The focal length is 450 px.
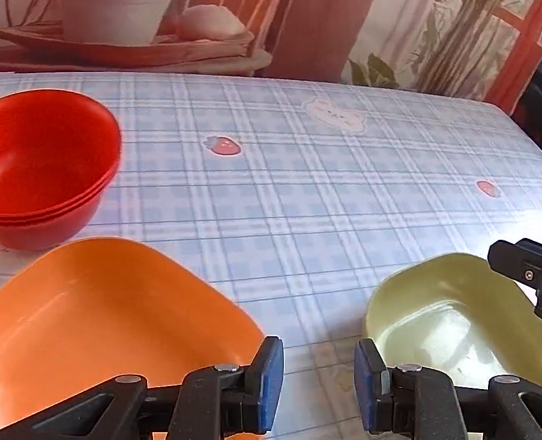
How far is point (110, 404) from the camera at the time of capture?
8.2 centimetres

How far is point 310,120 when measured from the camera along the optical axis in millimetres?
428

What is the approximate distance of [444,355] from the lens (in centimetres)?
26.9

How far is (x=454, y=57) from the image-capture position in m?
0.647

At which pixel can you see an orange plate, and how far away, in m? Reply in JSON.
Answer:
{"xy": [96, 334], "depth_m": 0.225}

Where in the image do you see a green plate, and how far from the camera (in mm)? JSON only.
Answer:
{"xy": [455, 322], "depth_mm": 290}

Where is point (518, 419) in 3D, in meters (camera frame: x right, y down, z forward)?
(0.045, 0.037, 0.068)

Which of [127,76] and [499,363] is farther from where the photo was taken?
[127,76]

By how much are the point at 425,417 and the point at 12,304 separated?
0.207 m

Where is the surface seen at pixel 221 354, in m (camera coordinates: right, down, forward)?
(-0.026, 0.069, 0.224)

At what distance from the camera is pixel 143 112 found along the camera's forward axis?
14.80 inches

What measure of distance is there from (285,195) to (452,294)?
0.477 feet

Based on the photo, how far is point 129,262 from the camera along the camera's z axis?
23.6 centimetres

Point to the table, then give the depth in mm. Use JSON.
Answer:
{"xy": [324, 196], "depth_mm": 356}

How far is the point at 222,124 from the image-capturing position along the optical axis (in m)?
0.390

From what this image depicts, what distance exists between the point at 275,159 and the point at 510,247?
20.7 cm

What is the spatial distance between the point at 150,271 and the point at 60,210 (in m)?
0.059

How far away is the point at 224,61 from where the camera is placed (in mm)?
565

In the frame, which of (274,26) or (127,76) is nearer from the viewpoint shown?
(127,76)

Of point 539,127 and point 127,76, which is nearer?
point 127,76
